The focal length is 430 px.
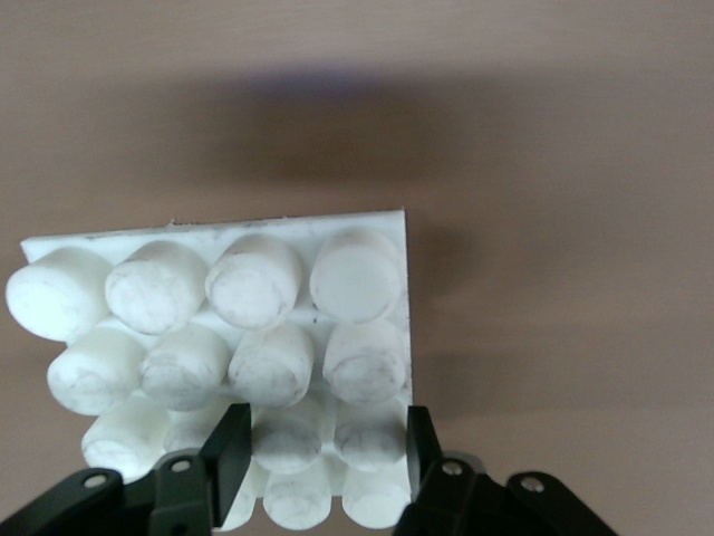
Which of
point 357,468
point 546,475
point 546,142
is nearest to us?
point 546,475

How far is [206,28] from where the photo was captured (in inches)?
4.67

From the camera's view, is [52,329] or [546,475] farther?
[52,329]

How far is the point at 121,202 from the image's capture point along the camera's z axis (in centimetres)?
13.9

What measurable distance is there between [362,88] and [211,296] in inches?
2.95

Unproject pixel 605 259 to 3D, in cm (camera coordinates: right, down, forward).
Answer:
(8.2, -0.3, 14.4)

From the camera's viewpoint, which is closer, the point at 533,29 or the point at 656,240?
the point at 533,29

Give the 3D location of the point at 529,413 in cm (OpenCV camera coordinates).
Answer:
(6.7, 5.7, 17.0)

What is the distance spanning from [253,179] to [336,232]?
0.032 metres

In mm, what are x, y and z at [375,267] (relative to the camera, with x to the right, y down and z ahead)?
(4, -1, 122)

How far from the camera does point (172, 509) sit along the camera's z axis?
0.094 metres

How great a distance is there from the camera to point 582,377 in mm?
163

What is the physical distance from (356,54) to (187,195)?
6.8 centimetres

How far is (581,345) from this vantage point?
0.157 m

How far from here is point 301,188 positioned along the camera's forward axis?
0.137 m

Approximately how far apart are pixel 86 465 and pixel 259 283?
137mm

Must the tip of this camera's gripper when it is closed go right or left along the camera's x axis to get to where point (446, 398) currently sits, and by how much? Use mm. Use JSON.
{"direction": "right", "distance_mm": 45}

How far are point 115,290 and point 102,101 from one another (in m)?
0.056

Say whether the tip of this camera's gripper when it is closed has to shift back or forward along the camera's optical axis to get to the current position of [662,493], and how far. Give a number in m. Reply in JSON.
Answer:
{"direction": "forward", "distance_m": 0.023}

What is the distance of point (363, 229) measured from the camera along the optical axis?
128mm

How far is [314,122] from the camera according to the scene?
12.9 centimetres

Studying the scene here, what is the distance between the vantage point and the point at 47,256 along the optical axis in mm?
134

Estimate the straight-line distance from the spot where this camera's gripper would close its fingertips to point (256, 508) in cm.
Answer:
7.3

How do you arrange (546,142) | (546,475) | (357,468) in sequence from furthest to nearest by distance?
(357,468)
(546,142)
(546,475)

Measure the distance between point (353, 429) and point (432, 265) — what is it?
0.062m

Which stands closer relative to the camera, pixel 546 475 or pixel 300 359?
pixel 546 475

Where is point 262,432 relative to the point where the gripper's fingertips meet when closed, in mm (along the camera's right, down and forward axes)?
(-23, -3, -13)
